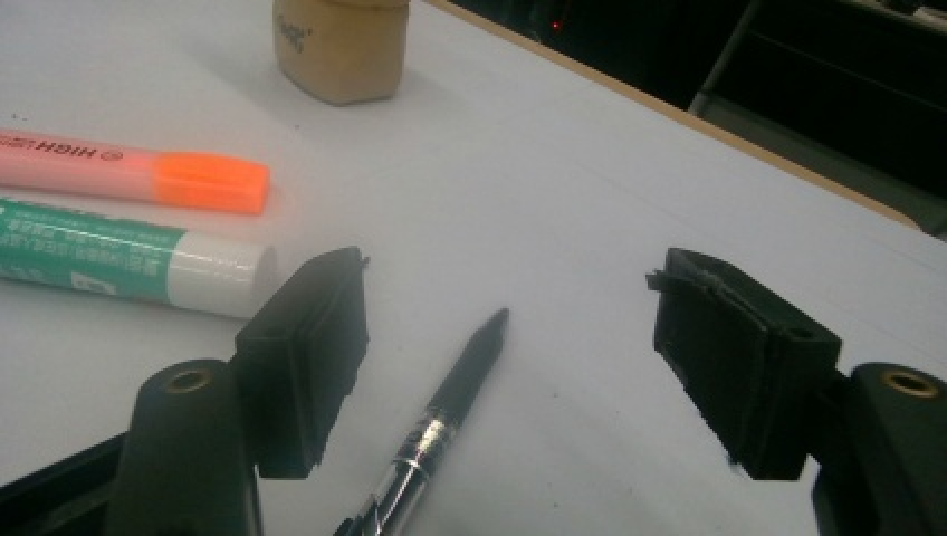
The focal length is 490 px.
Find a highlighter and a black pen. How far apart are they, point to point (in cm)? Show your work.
Highlighter: at (48, 161), depth: about 18.3 cm
Black pen: at (472, 365), depth: about 16.6 cm
Difference across the image: about 17.7 cm
Depth difference = 18.3 - 16.6 = 1.7 cm
Distance = sqrt(difference across the image^2 + depth difference^2) = sqrt(17.7^2 + 1.7^2) = 17.8 cm
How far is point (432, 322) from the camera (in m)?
0.183
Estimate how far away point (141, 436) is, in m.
0.054
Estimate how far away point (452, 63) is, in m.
0.387
